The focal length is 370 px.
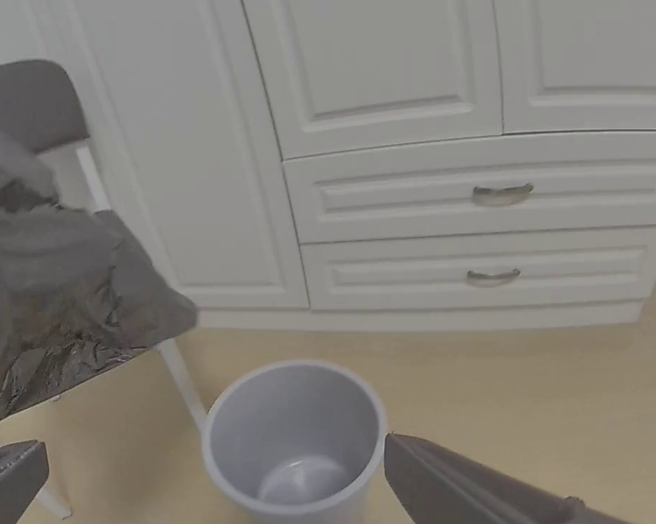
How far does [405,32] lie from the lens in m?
0.557

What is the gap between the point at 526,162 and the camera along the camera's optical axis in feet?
2.113

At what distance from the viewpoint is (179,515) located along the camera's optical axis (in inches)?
21.17

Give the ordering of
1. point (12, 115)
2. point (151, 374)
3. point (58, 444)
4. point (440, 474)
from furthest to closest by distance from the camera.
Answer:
point (151, 374)
point (58, 444)
point (12, 115)
point (440, 474)

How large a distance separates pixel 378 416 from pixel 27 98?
809mm

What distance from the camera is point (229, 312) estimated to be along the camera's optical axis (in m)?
0.937

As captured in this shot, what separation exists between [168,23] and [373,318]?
75.6cm

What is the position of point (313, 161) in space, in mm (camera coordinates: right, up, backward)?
(-22, 186, -688)

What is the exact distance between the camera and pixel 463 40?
21.88 inches

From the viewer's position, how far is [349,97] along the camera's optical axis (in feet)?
2.044

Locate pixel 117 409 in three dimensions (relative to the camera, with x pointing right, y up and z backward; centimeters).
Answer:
(-47.7, -35.9, -73.8)

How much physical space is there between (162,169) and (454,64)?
23.42 inches

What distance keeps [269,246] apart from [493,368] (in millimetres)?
548

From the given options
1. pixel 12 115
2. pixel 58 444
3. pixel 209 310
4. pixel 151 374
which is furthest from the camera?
pixel 209 310

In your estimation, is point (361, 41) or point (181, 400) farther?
point (181, 400)

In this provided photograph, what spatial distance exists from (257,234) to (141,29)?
1.578 ft

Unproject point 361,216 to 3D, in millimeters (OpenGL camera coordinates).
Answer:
(68, 89, -740)

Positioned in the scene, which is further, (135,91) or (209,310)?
(209,310)

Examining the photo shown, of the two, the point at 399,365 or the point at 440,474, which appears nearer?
the point at 440,474

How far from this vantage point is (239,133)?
670mm

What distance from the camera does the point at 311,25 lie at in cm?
55.9

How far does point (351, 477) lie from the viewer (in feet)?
1.897

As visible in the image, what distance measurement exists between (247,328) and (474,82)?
75.7 centimetres
